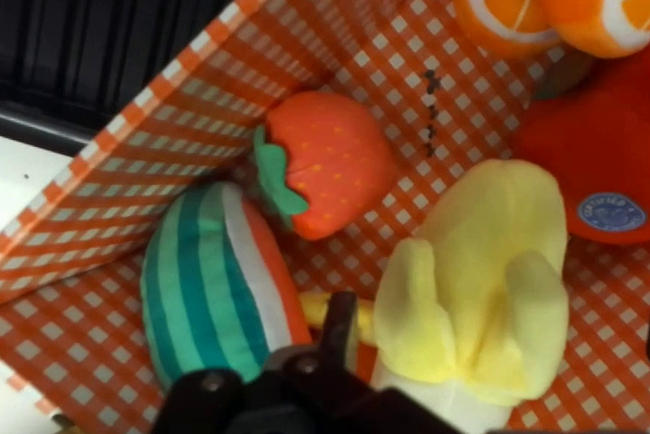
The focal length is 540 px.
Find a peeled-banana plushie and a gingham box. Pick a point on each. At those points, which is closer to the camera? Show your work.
Peeled-banana plushie: at (471, 303), depth ≈ 16.6 cm
Gingham box: at (346, 32), depth ≈ 19.9 cm
Depths: 16.6 < 19.9
Closer: peeled-banana plushie
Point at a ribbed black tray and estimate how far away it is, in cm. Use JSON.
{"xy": [47, 44], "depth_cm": 23.0}
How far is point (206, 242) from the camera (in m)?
0.19
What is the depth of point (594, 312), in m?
0.22
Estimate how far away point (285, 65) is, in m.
0.18
